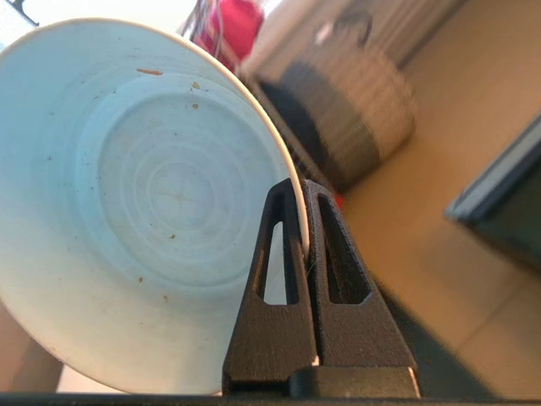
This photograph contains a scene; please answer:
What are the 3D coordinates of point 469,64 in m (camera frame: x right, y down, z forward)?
(0.528, -0.367, 0.959)

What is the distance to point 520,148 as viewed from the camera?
0.586m

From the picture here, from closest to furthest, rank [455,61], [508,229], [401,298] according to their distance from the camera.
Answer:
1. [508,229]
2. [401,298]
3. [455,61]

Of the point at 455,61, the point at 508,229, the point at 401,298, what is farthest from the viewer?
the point at 455,61

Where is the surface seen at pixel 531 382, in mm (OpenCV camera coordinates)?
(376, 259, 518)

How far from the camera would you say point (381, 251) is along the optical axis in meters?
0.828

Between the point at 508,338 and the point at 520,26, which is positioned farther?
the point at 520,26

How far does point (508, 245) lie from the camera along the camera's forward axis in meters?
0.546

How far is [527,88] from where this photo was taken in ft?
2.615

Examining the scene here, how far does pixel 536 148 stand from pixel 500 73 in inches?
15.63

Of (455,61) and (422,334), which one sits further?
(455,61)

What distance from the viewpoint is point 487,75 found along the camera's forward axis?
89.6cm

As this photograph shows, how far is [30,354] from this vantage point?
87.8 centimetres

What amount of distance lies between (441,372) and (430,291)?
0.145m

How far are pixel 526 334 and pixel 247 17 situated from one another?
77.2cm

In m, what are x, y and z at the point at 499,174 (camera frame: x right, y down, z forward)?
(0.373, -0.046, 0.590)

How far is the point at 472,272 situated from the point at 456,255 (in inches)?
1.81

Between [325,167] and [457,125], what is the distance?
13.31 inches

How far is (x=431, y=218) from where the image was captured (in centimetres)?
78.2

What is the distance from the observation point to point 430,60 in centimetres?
107.5

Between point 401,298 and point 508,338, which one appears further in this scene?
point 401,298

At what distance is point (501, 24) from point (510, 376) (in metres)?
0.882

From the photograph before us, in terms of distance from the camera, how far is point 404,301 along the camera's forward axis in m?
0.724
